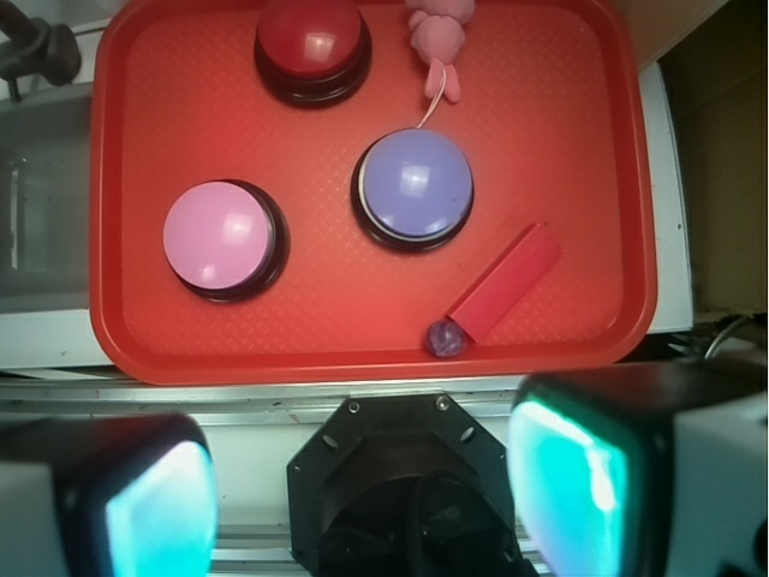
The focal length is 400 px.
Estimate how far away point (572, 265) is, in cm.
29.0
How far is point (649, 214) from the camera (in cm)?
27.8
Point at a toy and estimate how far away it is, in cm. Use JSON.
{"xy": [436, 21], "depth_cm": 26.0}
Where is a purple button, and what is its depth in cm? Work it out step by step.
Position in the image: (415, 179)
Edges: (358, 186), (472, 186)
Size in the image = 472 − 358 = 114 px
True size ≈ 7.5 cm
Depth = focal length × true size ÷ size in the image = 400 × 7.5 ÷ 114 = 26.3 cm
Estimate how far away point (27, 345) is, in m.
0.288
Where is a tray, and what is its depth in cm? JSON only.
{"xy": [546, 123], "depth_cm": 28.8}
